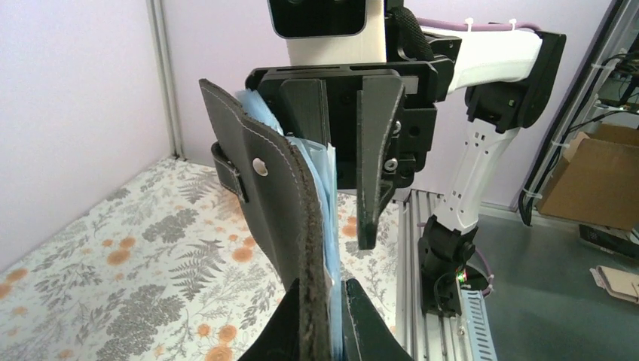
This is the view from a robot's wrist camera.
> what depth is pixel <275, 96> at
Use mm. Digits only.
160
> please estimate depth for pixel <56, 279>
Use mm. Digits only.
579
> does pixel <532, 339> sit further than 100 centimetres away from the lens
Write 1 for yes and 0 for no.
0
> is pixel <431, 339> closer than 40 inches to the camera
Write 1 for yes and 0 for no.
1
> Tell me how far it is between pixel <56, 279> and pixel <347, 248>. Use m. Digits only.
0.551
